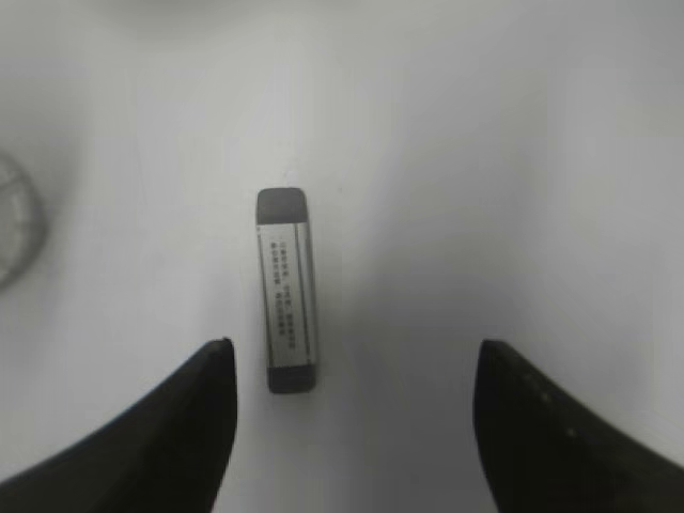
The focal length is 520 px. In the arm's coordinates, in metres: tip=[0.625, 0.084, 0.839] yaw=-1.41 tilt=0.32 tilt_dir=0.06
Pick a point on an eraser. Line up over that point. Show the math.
Eraser: pixel (286, 291)
Going straight down, the gripper lands at: (345, 335)
Gap right in the image ≈ -0.019 m
Gap up in the image ≈ 0.016 m
Image right, in the arm's axes = (cos(yaw), sin(yaw)) = (cos(-1.41), sin(-1.41)) = (0.160, -0.987)
Image up, in the arm's axes = (-sin(yaw), cos(yaw)) = (0.987, 0.160)
Move = gap right × image right + gap up × image up = -0.019 × (0.160, -0.987) + 0.016 × (0.987, 0.160) = (0.013, 0.021) m
Target = tip + move = (0.625, 0.084) + (0.013, 0.021) = (0.638, 0.105) m
Distance to move = √(0.013² + 0.021²) = 0.025 m
Lined up already (within 0.02 m)? 0.025 ≥ 0.02, so no
